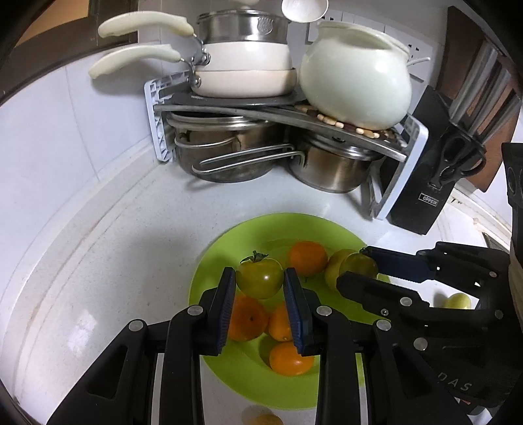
Q: If I exchange the positions of the pale jug and the green tomato near (259, 278), which way does the green tomato near (259, 278) travel in this photo, left or right?
A: right
Q: If the pale jug were shoved sideways into the green tomato near (259, 278), which side of the pale jug would take the hit, right or left, as the camera sees it?
A: left
